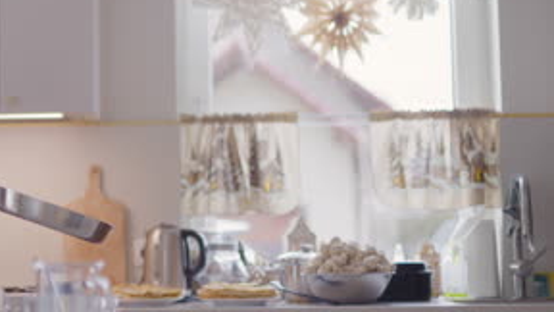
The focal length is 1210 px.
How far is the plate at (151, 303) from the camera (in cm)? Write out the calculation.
Endpoints: (118, 303), (176, 303)
True span ≈ 17.4 cm
Span in pixels = 176 - 118 = 58 px
Depth = focal length * true span / span in pixels = 1210 * 17.4 / 58 = 363.0 cm
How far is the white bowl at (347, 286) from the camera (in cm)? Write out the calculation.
Endpoints: (304, 283), (390, 281)
True span ≈ 25.1 cm
Span in pixels = sqrt((390 - 304)^2 + (283 - 281)^2) = 86 px
Depth = focal length * true span / span in pixels = 1210 * 25.1 / 86 = 353.2 cm
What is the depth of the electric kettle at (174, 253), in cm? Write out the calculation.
Endpoints: (174, 224), (174, 287)
True span ≈ 20.0 cm
Span in pixels = 287 - 224 = 63 px
Depth = focal length * true span / span in pixels = 1210 * 20.0 / 63 = 384.1 cm
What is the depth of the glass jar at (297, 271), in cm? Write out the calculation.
Endpoints: (297, 249), (297, 302)
True span ≈ 16.3 cm
Span in pixels = 302 - 249 = 53 px
Depth = focal length * true span / span in pixels = 1210 * 16.3 / 53 = 372.1 cm
